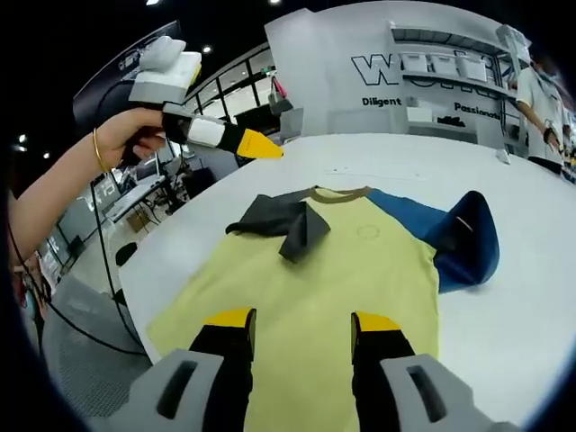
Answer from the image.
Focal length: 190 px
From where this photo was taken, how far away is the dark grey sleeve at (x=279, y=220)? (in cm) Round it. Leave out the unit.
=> 34
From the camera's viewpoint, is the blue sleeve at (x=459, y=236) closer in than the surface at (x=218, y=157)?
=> yes
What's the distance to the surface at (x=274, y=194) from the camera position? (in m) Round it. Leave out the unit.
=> 0.47
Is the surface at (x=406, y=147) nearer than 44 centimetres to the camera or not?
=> no
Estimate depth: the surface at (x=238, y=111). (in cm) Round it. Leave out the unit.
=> 357
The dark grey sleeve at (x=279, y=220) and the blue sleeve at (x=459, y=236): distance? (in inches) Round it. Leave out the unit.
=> 11
